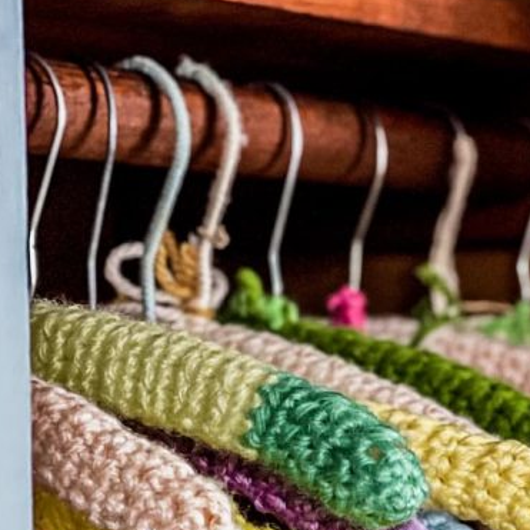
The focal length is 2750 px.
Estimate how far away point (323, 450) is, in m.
0.957
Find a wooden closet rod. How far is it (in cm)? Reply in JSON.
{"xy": [267, 136], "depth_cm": 113.3}
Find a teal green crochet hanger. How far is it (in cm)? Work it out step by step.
Location: (225, 383)
Opposite edges: (36, 305), (405, 519)
Span in the image = √((405 - 36)² + (519 - 305)²) = 427 px
Actual span ≈ 15.2 cm
Depth = focal length × actual span / span in the image = 2750 × 15.2 / 427 = 97.9 cm
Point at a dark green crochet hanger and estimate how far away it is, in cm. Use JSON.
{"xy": [482, 392], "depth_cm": 108.4}
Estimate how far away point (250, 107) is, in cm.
112.3
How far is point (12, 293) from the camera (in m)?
0.912
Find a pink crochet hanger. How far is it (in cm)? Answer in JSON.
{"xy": [117, 453], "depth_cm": 96.9}
